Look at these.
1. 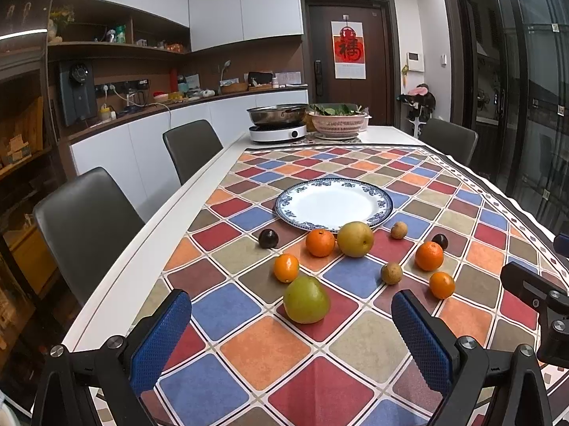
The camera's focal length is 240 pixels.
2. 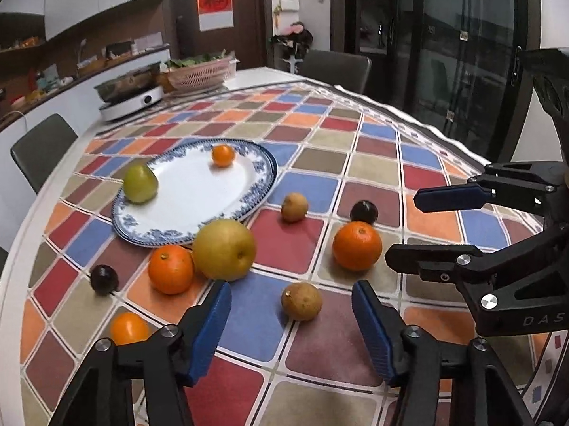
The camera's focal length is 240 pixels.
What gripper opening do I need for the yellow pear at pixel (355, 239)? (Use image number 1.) roughly 5.0 cm
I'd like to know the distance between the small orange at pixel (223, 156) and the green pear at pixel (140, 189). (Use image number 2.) Just about 11.4 cm.
